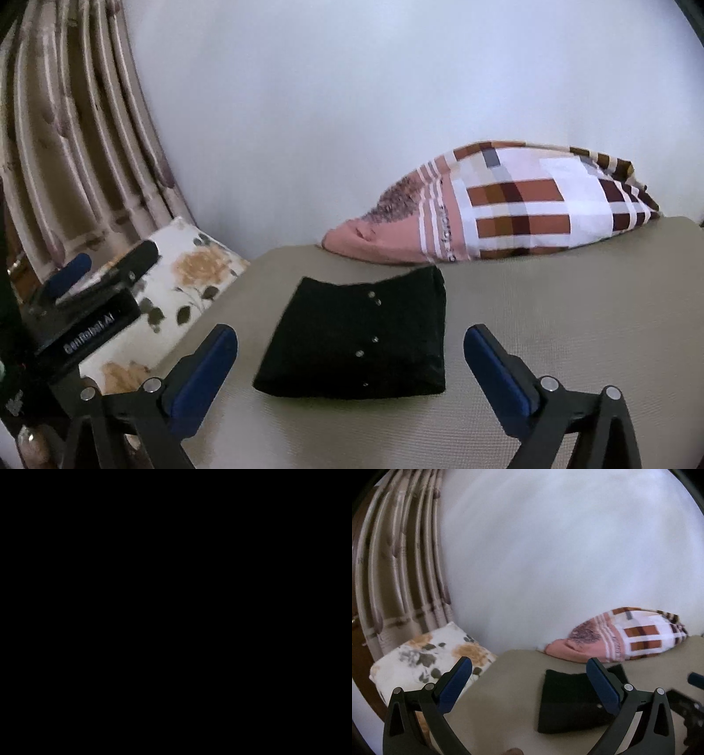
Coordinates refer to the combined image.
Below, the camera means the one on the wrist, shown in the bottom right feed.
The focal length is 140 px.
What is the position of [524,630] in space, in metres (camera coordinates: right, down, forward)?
(-0.019, 0.078, 0.756)

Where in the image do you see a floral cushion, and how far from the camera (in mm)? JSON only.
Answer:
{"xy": [426, 662], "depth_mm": 415}

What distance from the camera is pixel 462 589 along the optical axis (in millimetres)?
823

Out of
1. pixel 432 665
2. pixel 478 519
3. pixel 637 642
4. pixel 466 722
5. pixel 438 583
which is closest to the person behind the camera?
pixel 466 722

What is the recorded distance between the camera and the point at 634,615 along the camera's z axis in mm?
468

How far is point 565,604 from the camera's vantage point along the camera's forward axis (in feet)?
2.07

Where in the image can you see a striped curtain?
[400, 568]

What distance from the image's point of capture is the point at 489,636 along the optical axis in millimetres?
863

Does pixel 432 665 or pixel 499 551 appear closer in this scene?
pixel 432 665

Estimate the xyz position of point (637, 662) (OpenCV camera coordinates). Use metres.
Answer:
(0.410, 0.169, 0.361)

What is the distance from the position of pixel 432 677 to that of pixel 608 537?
0.94 m

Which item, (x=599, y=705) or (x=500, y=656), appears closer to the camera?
(x=599, y=705)

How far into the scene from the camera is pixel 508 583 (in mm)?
695

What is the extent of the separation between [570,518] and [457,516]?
759mm

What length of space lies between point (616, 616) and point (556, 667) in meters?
0.36

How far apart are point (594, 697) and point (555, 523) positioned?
687 millimetres

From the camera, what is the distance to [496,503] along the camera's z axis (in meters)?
0.55

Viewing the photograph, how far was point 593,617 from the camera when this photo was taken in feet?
1.98

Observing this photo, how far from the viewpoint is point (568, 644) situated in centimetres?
54.0
